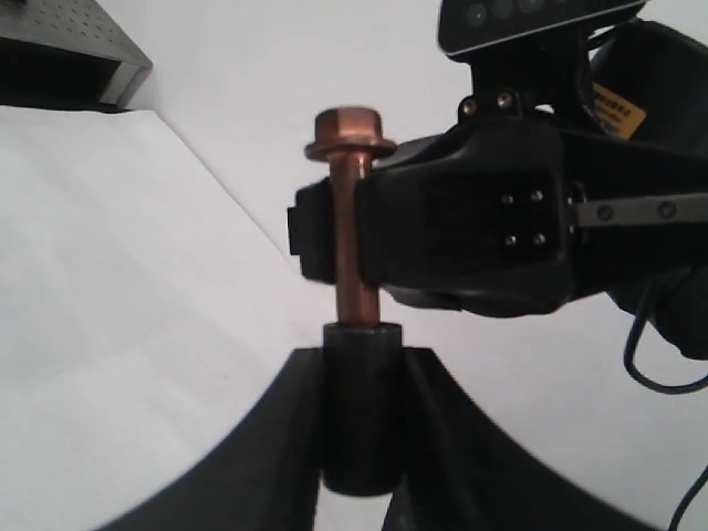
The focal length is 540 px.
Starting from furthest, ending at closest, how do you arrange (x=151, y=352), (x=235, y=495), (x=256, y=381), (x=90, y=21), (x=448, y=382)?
(x=90, y=21) → (x=256, y=381) → (x=151, y=352) → (x=448, y=382) → (x=235, y=495)

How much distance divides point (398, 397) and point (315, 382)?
1.9 cm

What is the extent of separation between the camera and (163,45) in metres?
0.76

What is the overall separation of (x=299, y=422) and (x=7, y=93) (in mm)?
650

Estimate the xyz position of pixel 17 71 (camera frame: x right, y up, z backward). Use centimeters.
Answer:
(-36.5, 18.4, -59.7)

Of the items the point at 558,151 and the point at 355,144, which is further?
the point at 558,151

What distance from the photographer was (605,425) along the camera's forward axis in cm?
66.3

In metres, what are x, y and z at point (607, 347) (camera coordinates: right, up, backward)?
(0.296, -0.124, -0.644)

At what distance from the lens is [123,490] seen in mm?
375

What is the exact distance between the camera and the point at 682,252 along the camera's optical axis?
13.7 centimetres

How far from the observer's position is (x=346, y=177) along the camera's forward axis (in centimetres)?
11.7

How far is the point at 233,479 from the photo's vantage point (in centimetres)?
6.9

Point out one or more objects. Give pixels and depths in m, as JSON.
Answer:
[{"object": "bolt", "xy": [356, 300], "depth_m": 0.114}, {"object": "sleeve", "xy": [358, 382], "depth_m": 0.105}]

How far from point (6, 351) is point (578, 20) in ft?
1.34

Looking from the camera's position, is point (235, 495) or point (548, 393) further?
point (548, 393)

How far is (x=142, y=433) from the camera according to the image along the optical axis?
16.37 inches

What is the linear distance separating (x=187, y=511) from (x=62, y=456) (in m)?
0.36

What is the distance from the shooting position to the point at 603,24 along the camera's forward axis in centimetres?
15.1
